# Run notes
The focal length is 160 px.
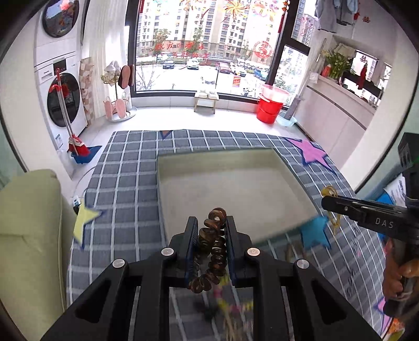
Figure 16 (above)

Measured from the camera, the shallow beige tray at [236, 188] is 32.2 centimetres away.
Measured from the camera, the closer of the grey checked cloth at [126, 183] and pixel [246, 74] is the grey checked cloth at [126, 183].
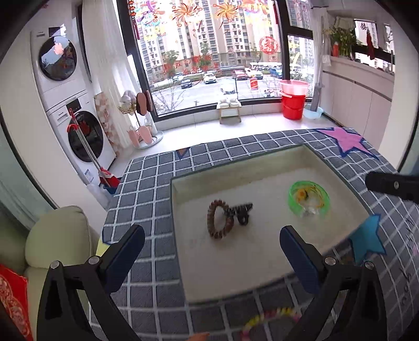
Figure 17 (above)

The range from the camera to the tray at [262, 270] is 17.4 centimetres.
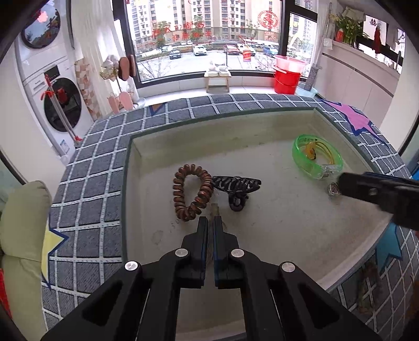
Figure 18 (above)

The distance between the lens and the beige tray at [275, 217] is 13.9 centimetres.
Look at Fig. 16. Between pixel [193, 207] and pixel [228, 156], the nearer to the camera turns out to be pixel [193, 207].
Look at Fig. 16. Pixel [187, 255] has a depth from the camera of 7.2 centimetres.
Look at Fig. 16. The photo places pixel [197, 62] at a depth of 155.3 centimetres.
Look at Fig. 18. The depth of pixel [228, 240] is 9.3 centimetres.
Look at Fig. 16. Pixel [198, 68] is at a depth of 161.1 centimetres.
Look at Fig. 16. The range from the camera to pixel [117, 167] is 31.5 centimetres.
